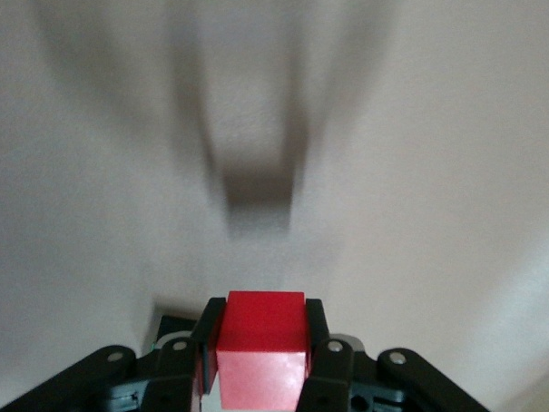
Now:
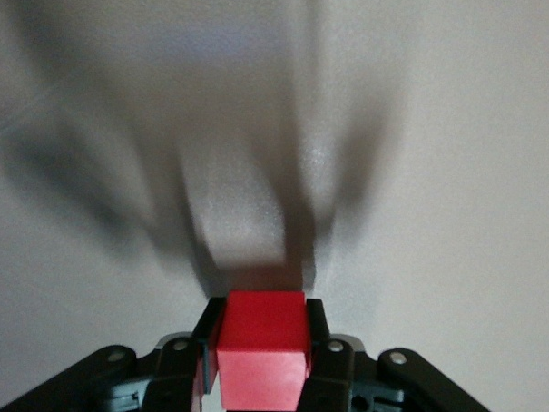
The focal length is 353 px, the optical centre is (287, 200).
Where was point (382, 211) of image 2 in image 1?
[248, 236]
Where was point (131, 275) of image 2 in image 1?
[74, 262]
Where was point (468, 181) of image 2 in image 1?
[304, 223]
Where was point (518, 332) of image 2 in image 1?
[354, 322]
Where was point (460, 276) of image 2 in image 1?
[308, 281]
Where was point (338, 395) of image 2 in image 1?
on the gripper
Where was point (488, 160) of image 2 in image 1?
[314, 211]
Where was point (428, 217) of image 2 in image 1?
[280, 242]
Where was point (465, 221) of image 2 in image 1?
[306, 247]
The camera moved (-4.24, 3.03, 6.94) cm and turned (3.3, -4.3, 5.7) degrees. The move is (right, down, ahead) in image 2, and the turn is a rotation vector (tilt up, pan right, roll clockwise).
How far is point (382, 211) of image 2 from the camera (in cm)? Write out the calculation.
In image 1: (248, 236)
Lens distortion: small
Corrected for the turn = (248, 236) rotated by (-3.3, 4.3, -5.7) degrees = (279, 259)
Parallax in x = 279 - 382 = -103 px
Pixels from centre = 279 - 287 = -8 px
Depth = (focal length * move right - pixels from centre * move ahead) / parallax = (353 * (-4.24) - (-8) * 6.94) / (-103) = (-1496.72 - (-55.52)) / (-103) = -1441.2 / (-103) = 14.0 cm
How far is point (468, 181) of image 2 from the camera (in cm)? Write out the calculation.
In image 1: (304, 223)
Lens distortion: small
Corrected for the turn = (304, 223) rotated by (-3.3, 4.3, -5.7) degrees = (334, 241)
Parallax in x = 334 - 468 = -134 px
Pixels from centre = 334 - 287 = 47 px
Depth = (focal length * move right - pixels from centre * move ahead) / parallax = (353 * (-4.24) - 47 * 6.94) / (-134) = (-1496.72 - 326.18) / (-134) = -1822.9 / (-134) = 13.6 cm
